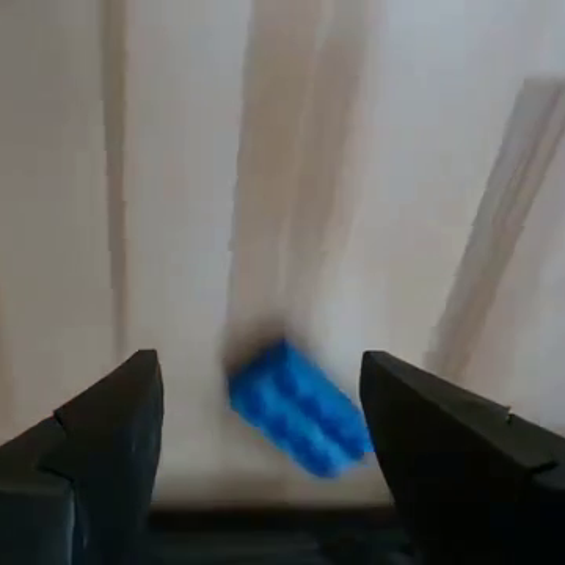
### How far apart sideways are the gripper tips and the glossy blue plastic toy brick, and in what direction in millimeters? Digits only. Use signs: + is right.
17

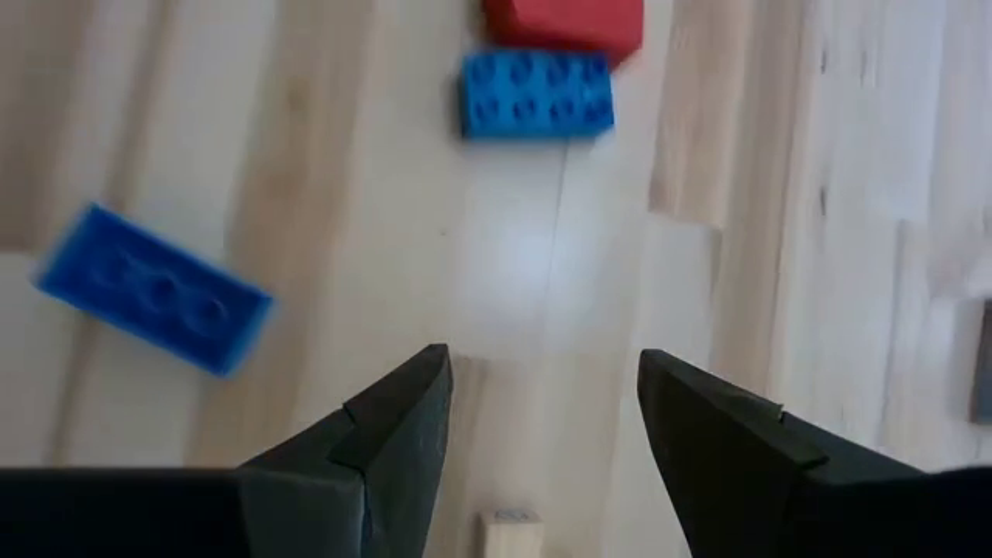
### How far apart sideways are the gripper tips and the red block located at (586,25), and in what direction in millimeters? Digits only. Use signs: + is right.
23

